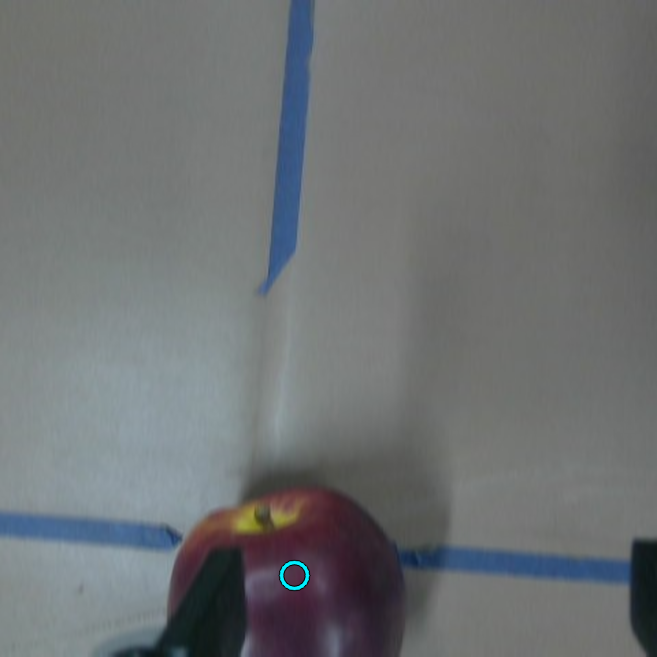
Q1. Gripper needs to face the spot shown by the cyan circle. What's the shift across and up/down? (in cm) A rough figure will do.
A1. Left by 4 centimetres, down by 2 centimetres

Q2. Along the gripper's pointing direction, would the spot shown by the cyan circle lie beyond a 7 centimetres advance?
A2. Nope

